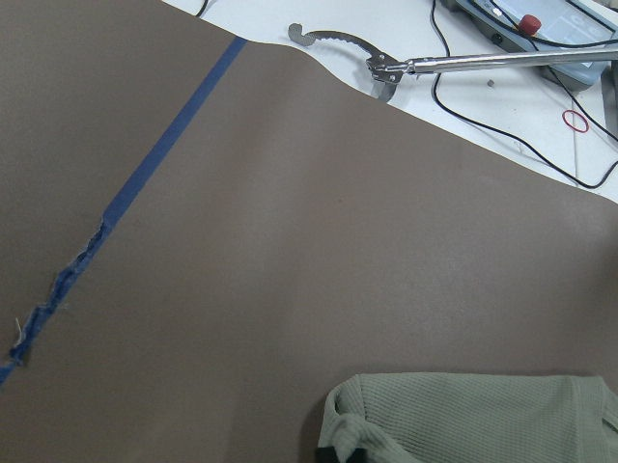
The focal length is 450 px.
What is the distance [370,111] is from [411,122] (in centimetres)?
3.7

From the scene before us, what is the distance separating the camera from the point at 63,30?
0.32 metres

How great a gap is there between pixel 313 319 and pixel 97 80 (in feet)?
0.71

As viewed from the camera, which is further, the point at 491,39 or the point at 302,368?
the point at 491,39

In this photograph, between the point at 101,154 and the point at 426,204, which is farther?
the point at 426,204

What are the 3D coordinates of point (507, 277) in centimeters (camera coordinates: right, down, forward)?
(13.8, 3.0, 31.3)

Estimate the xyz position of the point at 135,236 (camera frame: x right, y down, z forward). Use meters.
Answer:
(-0.098, 0.001, 0.253)

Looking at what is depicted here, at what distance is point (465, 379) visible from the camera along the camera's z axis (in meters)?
0.26

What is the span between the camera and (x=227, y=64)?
344 mm

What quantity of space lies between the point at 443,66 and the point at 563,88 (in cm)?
24.7

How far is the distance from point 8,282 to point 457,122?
0.50m

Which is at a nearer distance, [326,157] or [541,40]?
[326,157]

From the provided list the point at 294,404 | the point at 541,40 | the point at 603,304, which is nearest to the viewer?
the point at 294,404

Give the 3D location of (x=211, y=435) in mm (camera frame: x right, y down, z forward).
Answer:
(-46, 96, 213)

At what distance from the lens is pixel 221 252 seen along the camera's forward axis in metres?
0.26

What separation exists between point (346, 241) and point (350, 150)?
79mm

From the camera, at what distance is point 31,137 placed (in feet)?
0.87

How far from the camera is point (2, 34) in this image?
0.30 m

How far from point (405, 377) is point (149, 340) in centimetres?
13.7

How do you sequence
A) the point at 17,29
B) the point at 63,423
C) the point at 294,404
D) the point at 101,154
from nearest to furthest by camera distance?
the point at 63,423 → the point at 294,404 → the point at 101,154 → the point at 17,29

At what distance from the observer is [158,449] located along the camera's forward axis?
0.20m

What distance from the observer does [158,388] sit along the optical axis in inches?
8.54

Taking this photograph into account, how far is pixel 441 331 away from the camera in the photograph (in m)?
0.28
